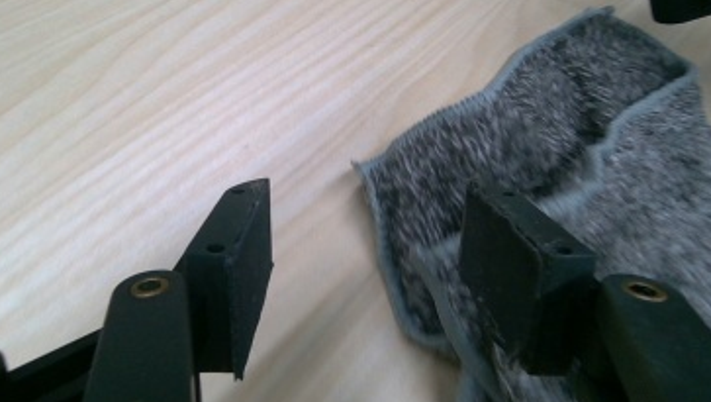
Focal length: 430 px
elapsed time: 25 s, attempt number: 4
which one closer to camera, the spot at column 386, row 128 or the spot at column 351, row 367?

spot at column 351, row 367

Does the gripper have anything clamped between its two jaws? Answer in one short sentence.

No, the jaws are open with nothing clamped between them, though the right one is over or against the grey cloth.

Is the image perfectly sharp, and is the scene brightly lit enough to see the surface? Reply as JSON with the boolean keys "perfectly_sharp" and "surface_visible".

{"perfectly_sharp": false, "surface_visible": true}

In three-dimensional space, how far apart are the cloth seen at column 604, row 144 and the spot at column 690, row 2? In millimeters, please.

70

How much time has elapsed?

25 seconds

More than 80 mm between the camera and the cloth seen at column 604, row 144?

Yes

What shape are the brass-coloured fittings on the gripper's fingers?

Round, like small rings

